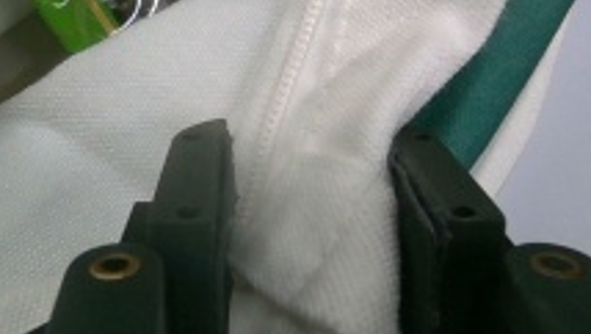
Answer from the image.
The real-world distance between the spot at (x=388, y=51) and the spot at (x=180, y=327) is approximately 5 cm.
In the real scene, the spot at (x=214, y=26) and the spot at (x=454, y=23) are separated by 4 cm, point to point.
Checking the spot at (x=388, y=51) against the spot at (x=180, y=327), the farther from the camera turns out to be the spot at (x=388, y=51).
